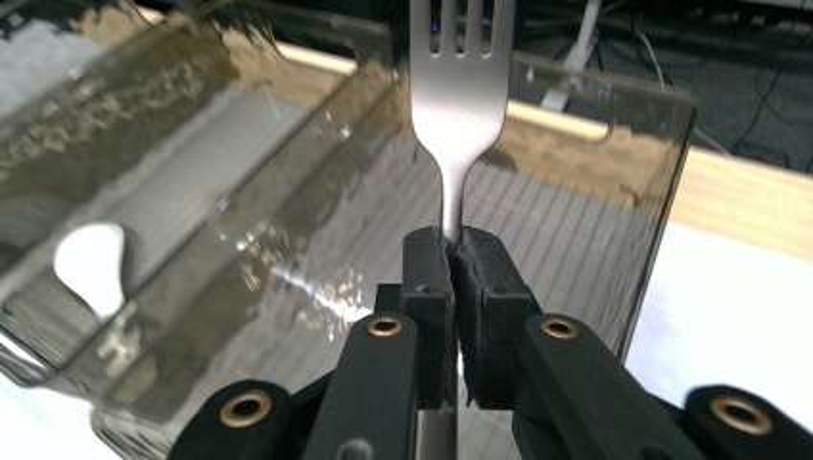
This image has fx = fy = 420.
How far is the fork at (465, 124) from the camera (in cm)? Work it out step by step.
Actual span ≈ 1.8 cm
Edges: (413, 124), (503, 124)
Span in pixels = 503 − 413 = 90 px
Depth = focal length × actual span ÷ span in pixels = 420 × 1.8 ÷ 90 = 8.4 cm
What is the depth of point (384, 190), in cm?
28.8
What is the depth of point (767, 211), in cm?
24.3
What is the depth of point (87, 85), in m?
0.27
